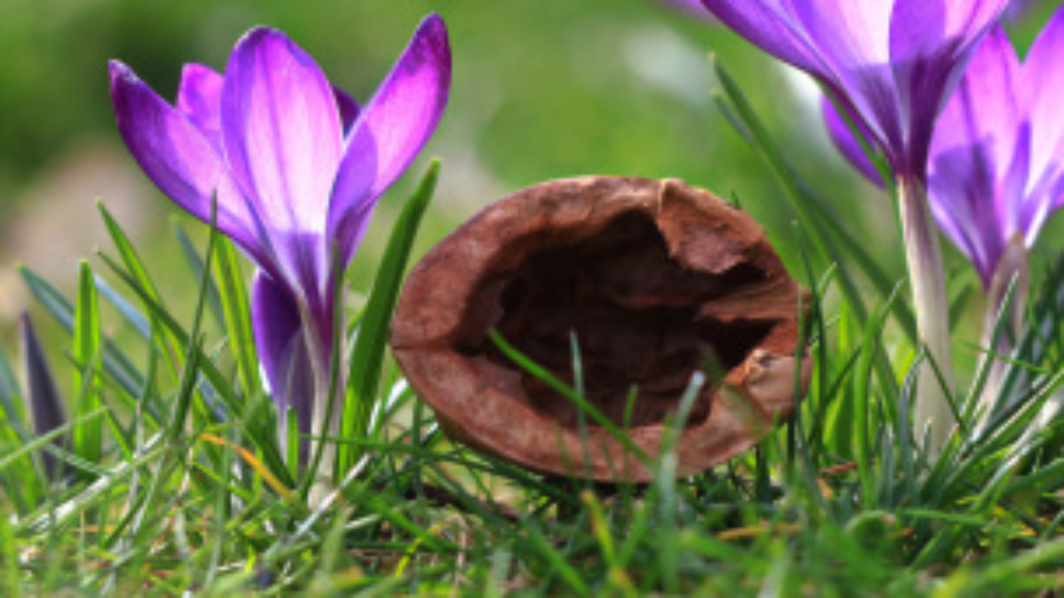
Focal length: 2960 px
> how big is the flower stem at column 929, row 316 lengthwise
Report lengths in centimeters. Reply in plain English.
It's 2.7 centimeters long.
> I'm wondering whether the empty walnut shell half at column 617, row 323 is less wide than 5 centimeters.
Yes.
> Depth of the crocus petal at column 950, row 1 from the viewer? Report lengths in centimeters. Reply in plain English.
That's 28.0 centimeters.
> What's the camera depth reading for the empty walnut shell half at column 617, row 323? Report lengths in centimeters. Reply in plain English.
Its depth is about 29.9 centimeters.
